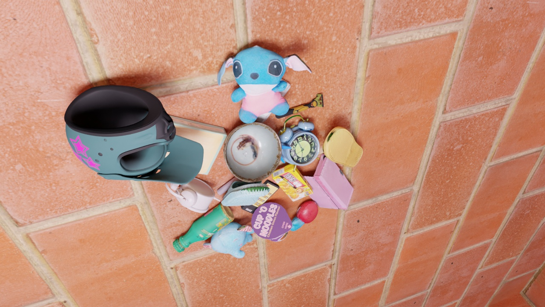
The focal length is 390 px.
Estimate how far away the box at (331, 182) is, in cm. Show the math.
Endpoints: (304, 176), (346, 209)
Physical span ≈ 18.1 cm
Apparent span = √((346 − 304)² + (209 − 176)²) = 53 px
Distance from the camera = focal length × physical span / apparent span = 390 × 18.1 / 53 = 133.2 cm
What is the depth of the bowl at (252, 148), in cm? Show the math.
Endpoints: (252, 122), (252, 182)
Physical span ≈ 16.1 cm
Apparent span = 182 − 122 = 60 px
Distance from the camera = focal length × physical span / apparent span = 390 × 16.1 / 60 = 104.7 cm
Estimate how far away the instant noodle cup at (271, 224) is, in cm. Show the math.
Endpoints: (251, 223), (292, 223)
Physical span ≈ 13.7 cm
Apparent span = 292 − 251 = 41 px
Distance from the camera = focal length × physical span / apparent span = 390 × 13.7 / 41 = 130.3 cm
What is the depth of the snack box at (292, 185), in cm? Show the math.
Endpoints: (281, 167), (302, 198)
Physical span ≈ 11.7 cm
Apparent span = √((302 − 281)² + (198 − 167)²) = 37 px
Distance from the camera = focal length × physical span / apparent span = 390 × 11.7 / 37 = 123.3 cm
